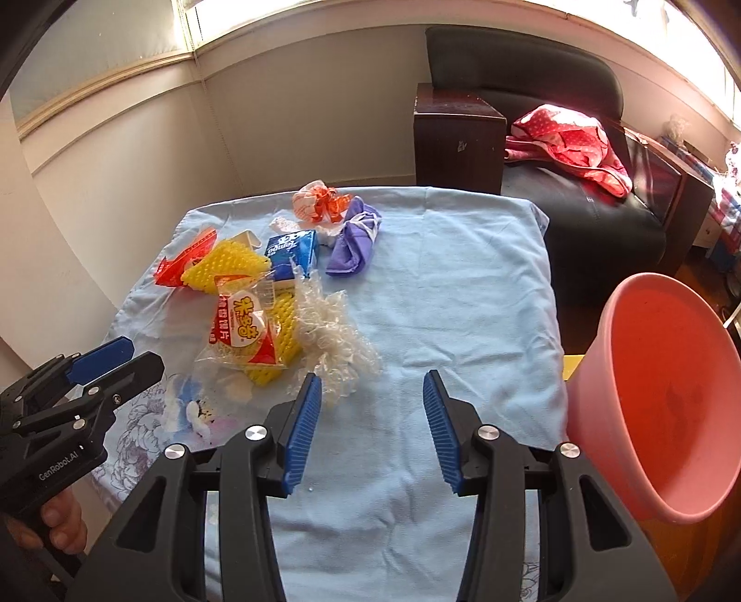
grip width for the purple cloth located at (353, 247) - 36 mm.
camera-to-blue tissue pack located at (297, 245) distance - 268 mm.
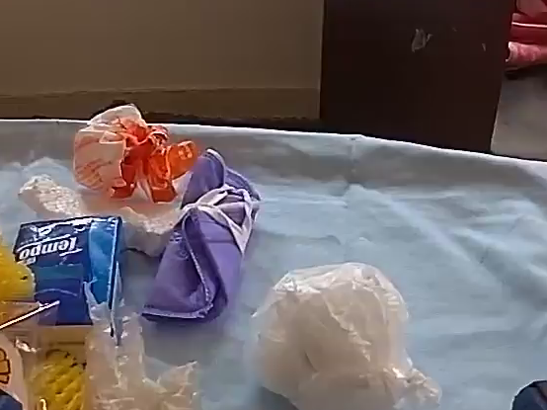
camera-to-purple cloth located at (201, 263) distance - 269 mm.
